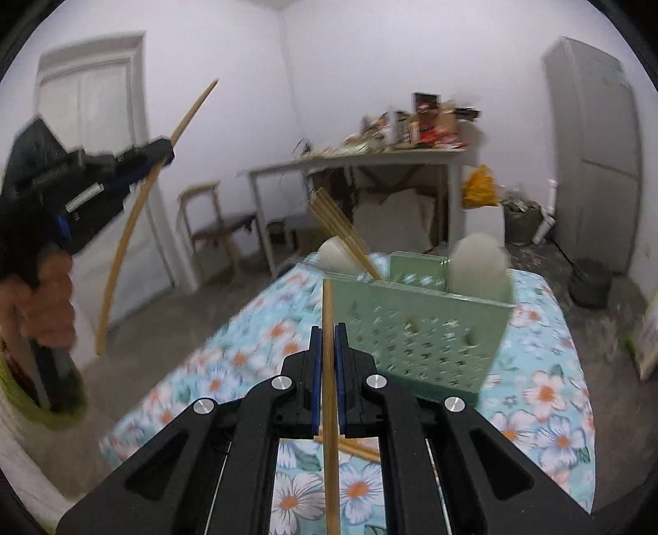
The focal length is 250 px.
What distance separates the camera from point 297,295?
0.471 metres

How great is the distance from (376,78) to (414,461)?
8.450 feet

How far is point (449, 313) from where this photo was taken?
194mm

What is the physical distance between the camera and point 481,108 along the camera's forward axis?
1479mm

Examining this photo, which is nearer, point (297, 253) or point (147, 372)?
point (147, 372)

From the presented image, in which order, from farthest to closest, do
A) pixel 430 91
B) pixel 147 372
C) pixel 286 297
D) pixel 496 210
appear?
pixel 430 91, pixel 496 210, pixel 147 372, pixel 286 297

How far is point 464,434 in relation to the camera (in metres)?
0.048

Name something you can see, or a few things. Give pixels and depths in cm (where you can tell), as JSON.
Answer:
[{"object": "floral-covered bench", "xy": [547, 395]}, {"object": "green utensil basket", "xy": [420, 329], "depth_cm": 21.9}]

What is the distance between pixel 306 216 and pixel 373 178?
2.806ft

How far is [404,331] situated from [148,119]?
6.227 ft

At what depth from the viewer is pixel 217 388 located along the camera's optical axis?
28.6cm

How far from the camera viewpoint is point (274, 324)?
394 mm

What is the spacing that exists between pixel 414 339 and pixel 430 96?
1.918 m

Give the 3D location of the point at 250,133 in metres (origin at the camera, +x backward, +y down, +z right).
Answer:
(-1.945, -1.233, -0.674)

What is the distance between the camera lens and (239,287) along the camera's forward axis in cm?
164.5

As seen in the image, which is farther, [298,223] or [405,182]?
[405,182]

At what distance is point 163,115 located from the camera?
123.4 centimetres

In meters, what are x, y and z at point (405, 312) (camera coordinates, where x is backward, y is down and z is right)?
(-0.219, 0.037, 0.072)
